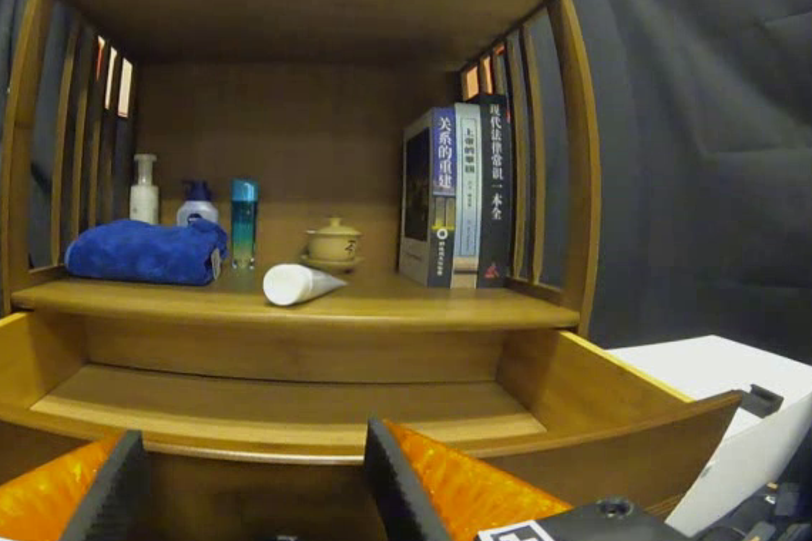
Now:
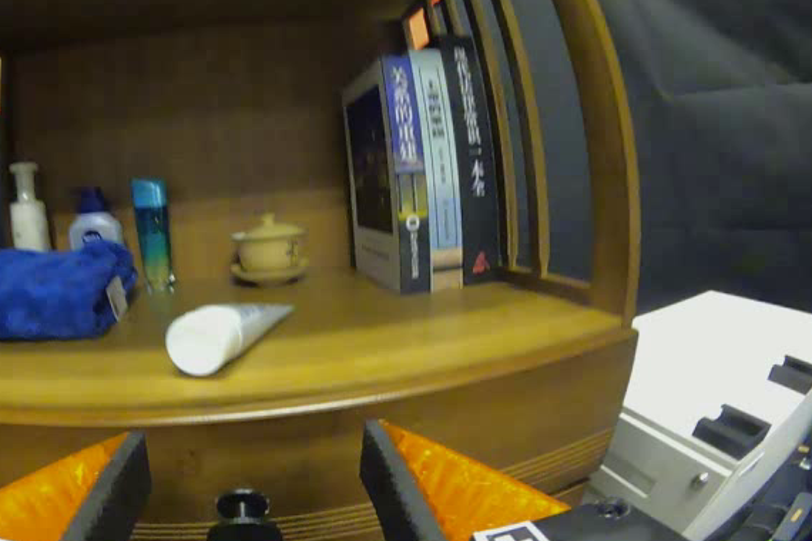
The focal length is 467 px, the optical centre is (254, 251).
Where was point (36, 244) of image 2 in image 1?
[148, 219]
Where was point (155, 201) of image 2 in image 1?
[249, 197]
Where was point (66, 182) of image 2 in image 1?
[178, 174]
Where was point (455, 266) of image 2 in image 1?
[471, 271]
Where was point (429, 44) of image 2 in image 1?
[474, 98]
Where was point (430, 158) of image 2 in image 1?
[461, 188]
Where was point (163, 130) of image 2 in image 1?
[261, 143]
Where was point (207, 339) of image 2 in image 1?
[289, 282]
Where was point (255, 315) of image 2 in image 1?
[322, 277]
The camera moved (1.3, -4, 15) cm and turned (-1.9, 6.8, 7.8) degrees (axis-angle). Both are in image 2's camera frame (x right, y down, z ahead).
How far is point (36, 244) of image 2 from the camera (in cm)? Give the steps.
Match in image 1: (148, 219)
Lens distortion: too large to triangulate
Depth by eye: about 52.3 cm
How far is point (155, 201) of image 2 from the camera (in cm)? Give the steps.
Match in image 1: (249, 197)
Lens distortion: too large to triangulate
Depth by eye: about 52.6 cm
